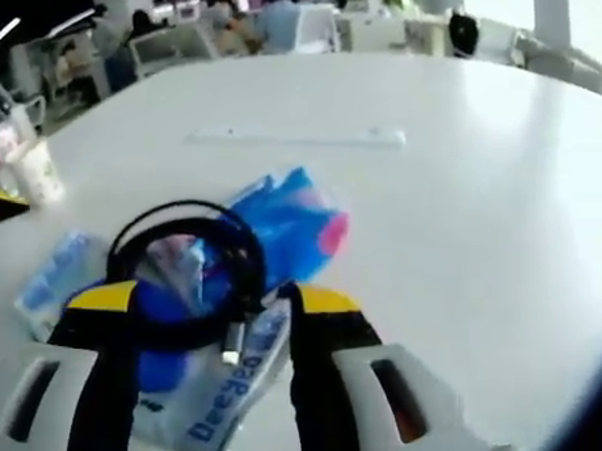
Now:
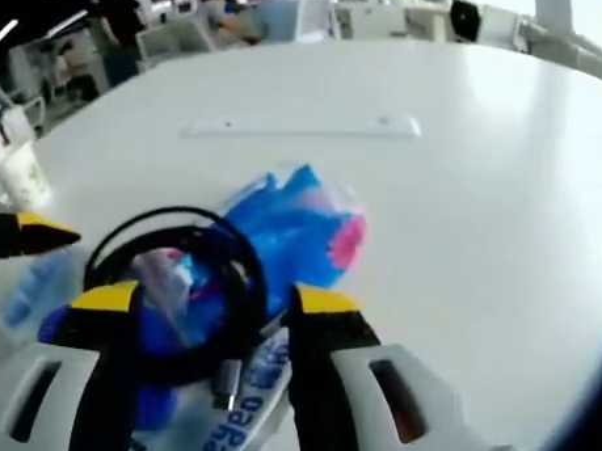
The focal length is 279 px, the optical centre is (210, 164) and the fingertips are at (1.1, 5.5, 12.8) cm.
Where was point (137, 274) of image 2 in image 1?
[151, 260]
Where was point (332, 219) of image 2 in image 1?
[321, 215]
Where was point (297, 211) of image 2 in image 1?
[291, 207]
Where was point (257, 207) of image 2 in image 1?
[257, 203]
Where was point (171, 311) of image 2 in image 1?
[183, 287]
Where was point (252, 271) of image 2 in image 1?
[254, 254]
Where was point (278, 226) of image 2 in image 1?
[275, 218]
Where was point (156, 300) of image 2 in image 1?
[168, 280]
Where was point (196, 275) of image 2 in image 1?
[206, 257]
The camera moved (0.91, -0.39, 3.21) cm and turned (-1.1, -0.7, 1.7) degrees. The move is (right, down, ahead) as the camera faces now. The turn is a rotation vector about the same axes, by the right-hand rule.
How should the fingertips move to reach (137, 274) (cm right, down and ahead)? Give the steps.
Same point in image 1: (151, 260)
Lens distortion: too large to triangulate
Depth ≈ 16.1 cm
Right of the camera ≈ -4.6 cm
Down from the camera ≈ 6.9 cm
From the fingertips = (right, down, depth) - fingertips = (-4.6, 6.9, 16.1) - (1.1, 5.5, 12.8) = (-5.7, 1.4, 3.3) cm
Between the fingers? no
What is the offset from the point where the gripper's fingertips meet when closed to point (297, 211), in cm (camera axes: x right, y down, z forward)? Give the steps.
Same point in image 1: (291, 207)
Lens distortion: small
Without the rotation = (291, 207) rotated by (1.1, 0.7, -1.7) degrees = (296, 199)
Disparity in y = 199 - 211 = -12 px
Pixels from centre = 199 - 164 = 35 px
Depth = (focal length · move down - pixels from centre · move ahead) / disparity = (279 · (-0.39) - 35 · 3.21) / (-12) = (-108.81 - 112.35) / (-12) = -221.16 / (-12) = 18.4 cm
Right of the camera ≈ 5.9 cm
Down from the camera ≈ 3.2 cm
From the fingertips = (right, down, depth) - fingertips = (5.9, 3.2, 18.4) - (1.1, 5.5, 12.8) = (4.8, -2.3, 5.6) cm
Between the fingers? no
